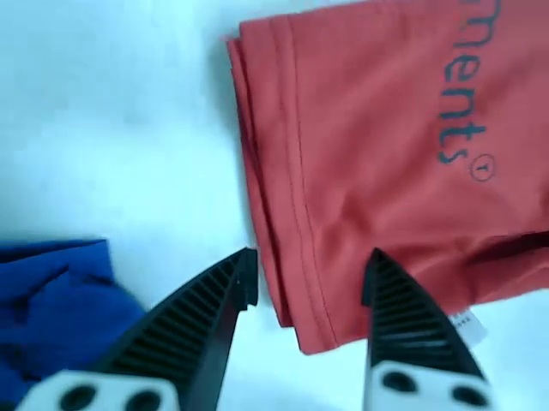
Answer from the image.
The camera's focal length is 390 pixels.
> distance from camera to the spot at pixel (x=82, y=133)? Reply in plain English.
Around 16.0 cm.
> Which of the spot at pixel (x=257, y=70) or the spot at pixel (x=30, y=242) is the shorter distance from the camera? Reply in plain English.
I'd say the spot at pixel (x=257, y=70).
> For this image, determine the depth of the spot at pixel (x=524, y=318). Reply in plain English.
About 21.3 cm from the camera.
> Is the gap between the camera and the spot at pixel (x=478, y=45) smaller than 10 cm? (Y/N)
N
